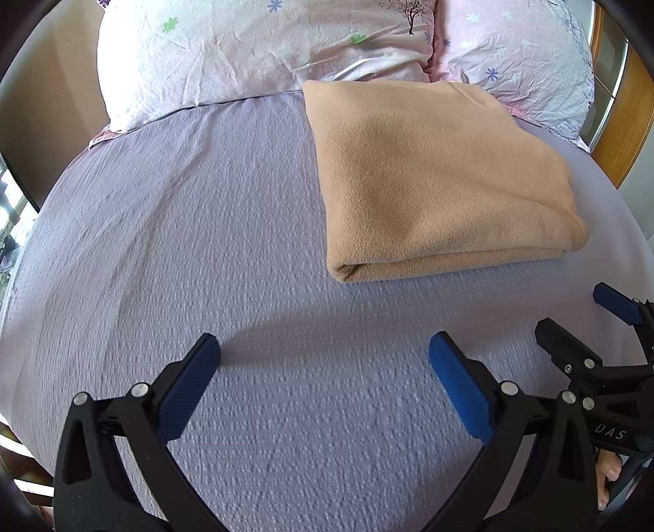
**Estimate, in the real 3D scene, the distance from the spot at (451, 285) to the spot at (357, 179).
(a) 0.16 meters
(b) 0.08 meters
(c) 0.04 meters
(d) 0.34 meters**
b

**How far does the spot at (368, 152) lie from the point of view of this shot?
(a) 0.19 meters
(b) 0.29 meters
(c) 0.13 meters**
c

**What's the range from the camera to the spot at (207, 208)?
(a) 0.16 meters
(b) 0.08 meters**
a

**From this vantage point, how far off is the spot at (357, 179)?
(a) 0.06 meters
(b) 0.03 meters
(c) 0.12 meters**
c

**Give me the depth of the spot at (341, 136).
(a) 0.13 meters
(b) 0.07 meters**
a

**Say the depth of the spot at (451, 285).
(a) 0.24 meters
(b) 0.13 meters
(c) 0.07 meters**
b

